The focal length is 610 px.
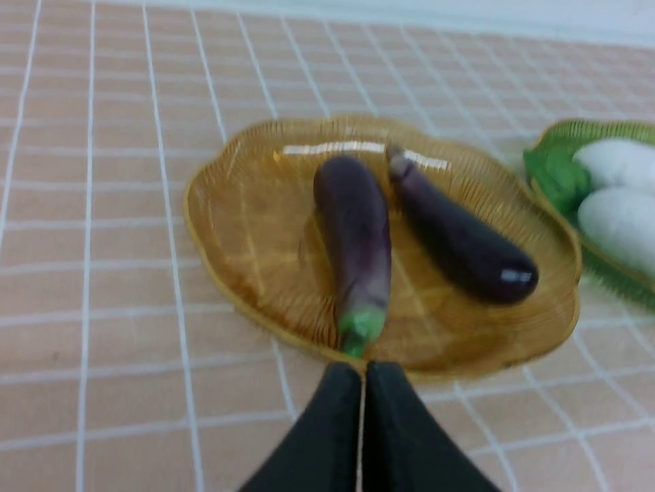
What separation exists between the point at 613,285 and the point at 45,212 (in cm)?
36.2

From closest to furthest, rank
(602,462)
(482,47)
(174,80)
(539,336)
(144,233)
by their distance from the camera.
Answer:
(602,462) < (539,336) < (144,233) < (174,80) < (482,47)

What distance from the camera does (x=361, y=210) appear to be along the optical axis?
362mm

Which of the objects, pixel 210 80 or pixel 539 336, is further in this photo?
pixel 210 80

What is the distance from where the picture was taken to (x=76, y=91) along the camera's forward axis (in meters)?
0.475

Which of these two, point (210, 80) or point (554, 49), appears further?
point (554, 49)

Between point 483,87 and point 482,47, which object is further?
point 482,47

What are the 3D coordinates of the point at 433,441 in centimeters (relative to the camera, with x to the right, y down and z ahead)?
(1.5, 2.7, 8.5)

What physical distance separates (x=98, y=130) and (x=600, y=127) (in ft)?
1.301

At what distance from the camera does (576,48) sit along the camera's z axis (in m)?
0.771

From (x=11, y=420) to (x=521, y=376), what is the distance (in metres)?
0.255

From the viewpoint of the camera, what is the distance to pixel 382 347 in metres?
0.342

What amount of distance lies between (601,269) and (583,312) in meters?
0.034

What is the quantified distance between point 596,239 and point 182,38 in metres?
0.399

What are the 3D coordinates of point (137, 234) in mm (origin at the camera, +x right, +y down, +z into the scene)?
(-113, -7, 373)

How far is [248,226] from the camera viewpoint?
394 mm

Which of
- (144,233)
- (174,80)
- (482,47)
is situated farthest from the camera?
(482,47)

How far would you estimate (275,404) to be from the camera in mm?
300

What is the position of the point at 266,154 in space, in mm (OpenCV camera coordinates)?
(-42, -63, 422)

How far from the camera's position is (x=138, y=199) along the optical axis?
39.6cm

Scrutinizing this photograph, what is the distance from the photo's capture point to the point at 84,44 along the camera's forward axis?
1.743 feet

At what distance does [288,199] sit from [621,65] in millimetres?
551

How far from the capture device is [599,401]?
339 millimetres
